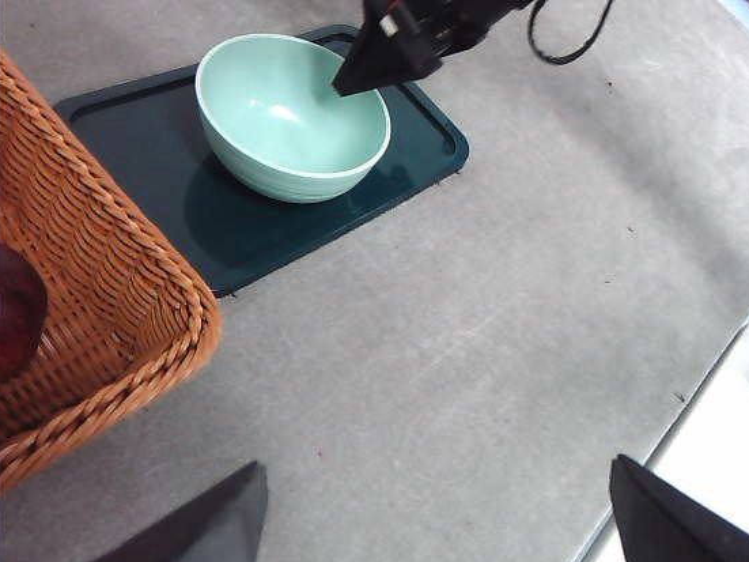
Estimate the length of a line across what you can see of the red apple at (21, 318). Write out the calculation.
Real size ≈ 5.0 cm
Edges: (21, 257), (21, 370)
Apparent size = 370 − 257 = 113 px
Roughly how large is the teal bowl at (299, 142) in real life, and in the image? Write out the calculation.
Real size ≈ 12.0 cm
Edges: (215, 46), (356, 182)
Apparent size = √((356 − 215)² + (182 − 46)²) = 196 px
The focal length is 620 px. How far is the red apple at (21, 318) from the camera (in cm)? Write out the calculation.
Distance = focal length × real size / apparent size = 620 × 5.0 / 113 = 27.4 cm
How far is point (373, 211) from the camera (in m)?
0.438
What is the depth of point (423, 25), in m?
0.372
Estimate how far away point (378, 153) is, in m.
0.399
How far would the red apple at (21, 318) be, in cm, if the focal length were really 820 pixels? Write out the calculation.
Distance = focal length × real size / apparent size = 820 × 5.0 / 113 = 36.3 cm
